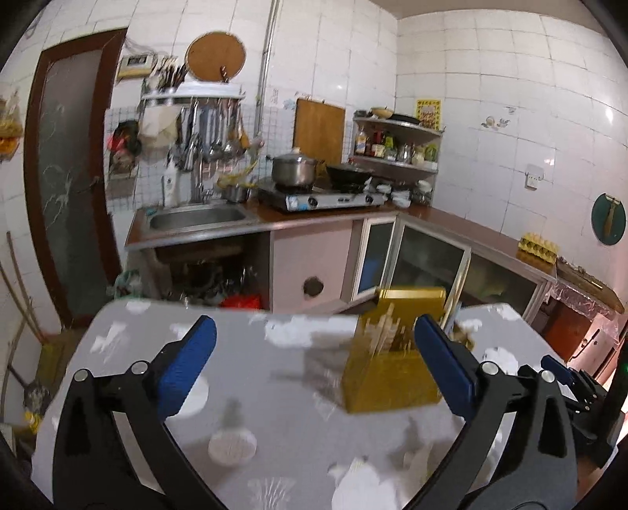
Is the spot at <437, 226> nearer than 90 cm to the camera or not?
No.

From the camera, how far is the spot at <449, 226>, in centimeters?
132.5 cm.

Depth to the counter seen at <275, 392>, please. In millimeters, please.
308 mm.

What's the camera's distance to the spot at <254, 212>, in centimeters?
114.8 cm.

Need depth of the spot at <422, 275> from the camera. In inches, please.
59.0 in.

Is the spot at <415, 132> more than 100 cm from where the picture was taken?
Yes.

